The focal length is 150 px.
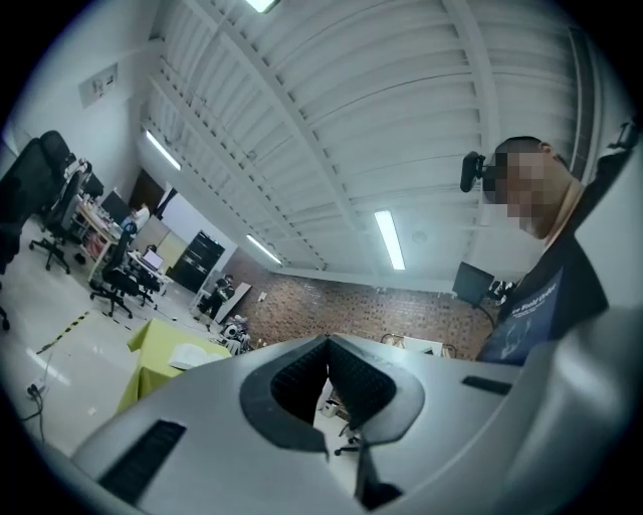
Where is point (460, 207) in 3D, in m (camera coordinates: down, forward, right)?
(-0.667, 1.487, 1.667)

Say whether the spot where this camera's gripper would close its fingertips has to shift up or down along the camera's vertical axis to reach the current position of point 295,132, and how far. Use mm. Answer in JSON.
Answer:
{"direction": "up", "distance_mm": 1428}

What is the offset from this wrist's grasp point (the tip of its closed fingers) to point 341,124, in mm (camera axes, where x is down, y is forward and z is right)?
(-1508, 1190, 146)

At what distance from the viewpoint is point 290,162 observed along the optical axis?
1913 mm

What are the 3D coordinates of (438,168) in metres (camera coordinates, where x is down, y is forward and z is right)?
(-0.997, 1.277, 1.201)

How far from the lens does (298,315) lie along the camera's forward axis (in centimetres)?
367.2

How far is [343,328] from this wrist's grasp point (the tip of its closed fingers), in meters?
3.119

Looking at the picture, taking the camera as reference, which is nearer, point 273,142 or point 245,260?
point 273,142

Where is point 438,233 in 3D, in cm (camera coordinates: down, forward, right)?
(-40.6, 195.7, 165.8)

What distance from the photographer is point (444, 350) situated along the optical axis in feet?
5.097

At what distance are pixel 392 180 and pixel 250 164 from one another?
87.17 inches

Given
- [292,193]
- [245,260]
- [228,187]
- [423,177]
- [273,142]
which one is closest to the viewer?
[423,177]

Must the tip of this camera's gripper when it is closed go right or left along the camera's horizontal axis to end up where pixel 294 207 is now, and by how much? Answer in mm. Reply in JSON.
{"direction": "left", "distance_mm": 595}

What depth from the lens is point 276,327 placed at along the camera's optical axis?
12.340 ft

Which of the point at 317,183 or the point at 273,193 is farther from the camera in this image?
the point at 273,193

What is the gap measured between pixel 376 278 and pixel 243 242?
13.010ft

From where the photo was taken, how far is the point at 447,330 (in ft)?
6.458

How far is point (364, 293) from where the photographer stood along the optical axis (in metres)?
3.169

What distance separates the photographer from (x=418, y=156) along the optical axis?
50.33 inches

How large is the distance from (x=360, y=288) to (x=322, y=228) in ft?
4.990

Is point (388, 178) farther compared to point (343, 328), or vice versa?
point (343, 328)

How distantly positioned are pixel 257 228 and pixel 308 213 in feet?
6.668

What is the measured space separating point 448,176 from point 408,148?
0.548 meters

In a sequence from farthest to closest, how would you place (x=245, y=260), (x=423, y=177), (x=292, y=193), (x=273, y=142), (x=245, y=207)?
(x=245, y=260), (x=245, y=207), (x=292, y=193), (x=273, y=142), (x=423, y=177)

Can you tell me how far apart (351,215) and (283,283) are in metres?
3.340

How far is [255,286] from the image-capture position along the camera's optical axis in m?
5.357

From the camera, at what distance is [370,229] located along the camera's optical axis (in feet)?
7.846
